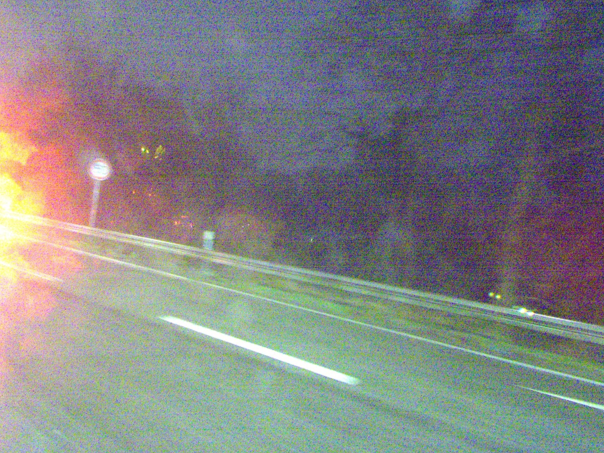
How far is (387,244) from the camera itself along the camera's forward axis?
56.8 ft

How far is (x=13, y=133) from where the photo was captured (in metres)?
23.0

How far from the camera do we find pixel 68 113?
2561 cm

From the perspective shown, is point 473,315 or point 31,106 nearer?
point 473,315

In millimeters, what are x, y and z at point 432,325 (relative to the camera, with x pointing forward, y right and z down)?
(8121, 2752, 2021)

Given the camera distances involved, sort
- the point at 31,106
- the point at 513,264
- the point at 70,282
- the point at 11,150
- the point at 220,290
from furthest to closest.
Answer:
the point at 31,106 → the point at 11,150 → the point at 513,264 → the point at 220,290 → the point at 70,282

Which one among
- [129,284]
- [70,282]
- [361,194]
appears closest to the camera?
[70,282]

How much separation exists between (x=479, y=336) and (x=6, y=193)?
27383mm

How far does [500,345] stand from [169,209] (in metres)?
17.0

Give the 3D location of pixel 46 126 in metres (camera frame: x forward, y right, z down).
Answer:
(23.74, -15.86, -5.93)

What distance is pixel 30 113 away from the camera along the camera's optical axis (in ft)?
81.7

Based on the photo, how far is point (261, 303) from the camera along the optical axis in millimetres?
8904

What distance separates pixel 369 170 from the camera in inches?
678

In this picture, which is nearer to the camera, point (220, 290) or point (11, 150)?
point (220, 290)

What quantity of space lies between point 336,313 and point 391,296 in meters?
1.20

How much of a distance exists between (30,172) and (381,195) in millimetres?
21127

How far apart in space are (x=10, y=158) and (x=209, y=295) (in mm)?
25987

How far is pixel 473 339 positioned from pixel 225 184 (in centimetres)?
1217

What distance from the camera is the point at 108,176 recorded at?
14.2 meters

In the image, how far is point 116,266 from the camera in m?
10.8

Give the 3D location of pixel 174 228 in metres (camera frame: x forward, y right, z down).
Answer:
(17.26, -5.74, 0.10)

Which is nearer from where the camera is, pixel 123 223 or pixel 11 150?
pixel 123 223

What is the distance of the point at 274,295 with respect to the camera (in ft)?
30.1
